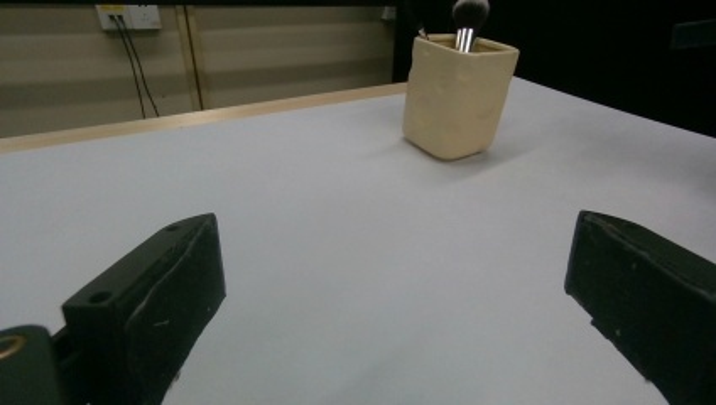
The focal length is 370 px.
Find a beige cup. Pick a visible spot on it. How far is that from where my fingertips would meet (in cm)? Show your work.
Where the fingertips would meet: pixel (389, 227), depth ~ 11.4 cm
Beige cup: pixel (458, 81), depth ~ 33.1 cm
Forward = object depth - fingertip depth = 33.1 - 11.4 = 21.7 cm
Right of the fingertips ~ 8.1 cm
Down from the fingertips ~ -11.7 cm
Straight-line distance = sqrt(forward**2 + right**2 + down**2) = sqrt(21.7**2 + 8.1**2 + (-11.7)**2) = 25.9 cm
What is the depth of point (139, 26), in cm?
120.1
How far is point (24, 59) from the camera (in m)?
1.080
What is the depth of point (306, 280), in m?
0.232
